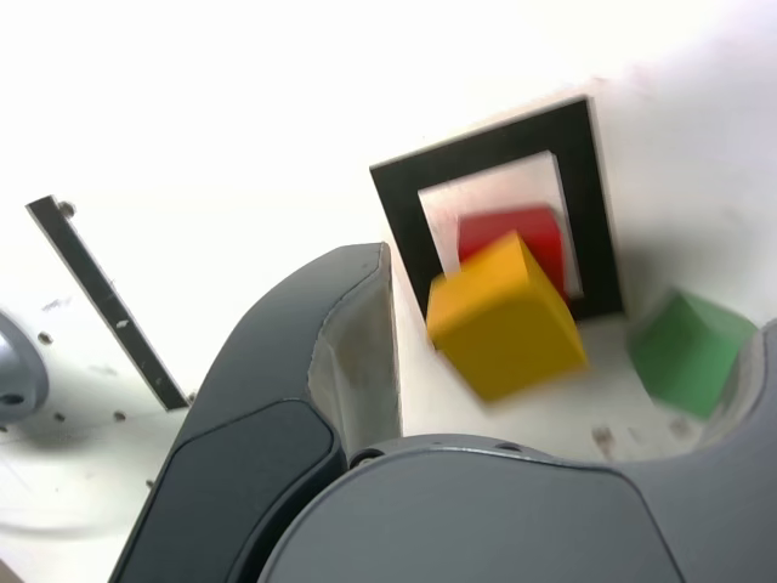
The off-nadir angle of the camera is 29 degrees.
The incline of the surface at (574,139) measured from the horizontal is 0 degrees.
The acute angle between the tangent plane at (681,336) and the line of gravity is 0 degrees.
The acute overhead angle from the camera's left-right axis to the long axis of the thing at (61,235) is 69 degrees.
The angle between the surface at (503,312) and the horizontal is 2 degrees.
